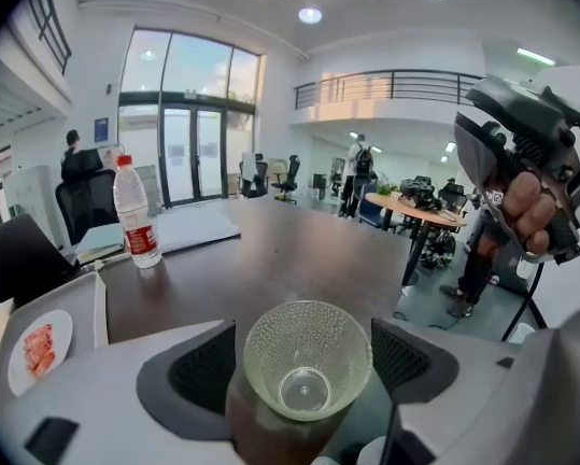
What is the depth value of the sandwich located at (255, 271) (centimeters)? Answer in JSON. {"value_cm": null}
What's the distance from my viewpoint to the cup located at (307, 358) (centimeters)? Answer in JSON. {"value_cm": 10.4}
